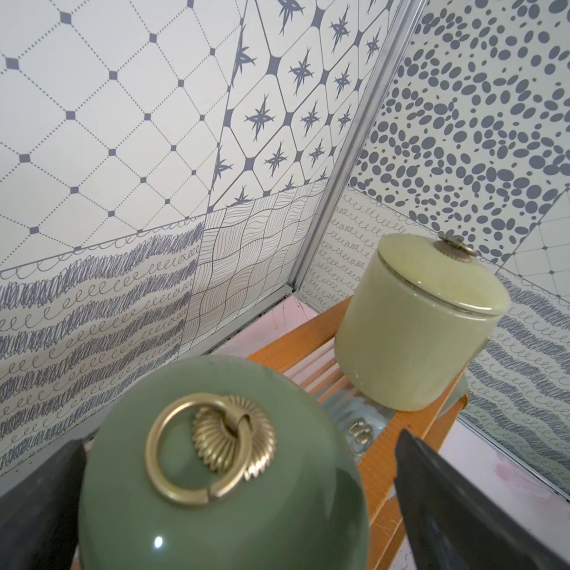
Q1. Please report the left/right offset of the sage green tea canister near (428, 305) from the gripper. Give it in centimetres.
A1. Compared with the fingertips, the sage green tea canister near (428, 305) sits off to the side by 10.0 cm to the right.

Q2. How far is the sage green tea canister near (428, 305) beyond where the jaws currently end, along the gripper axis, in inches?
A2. The along-axis distance from the fingertips to the sage green tea canister near (428, 305) works out to 3.3 in.

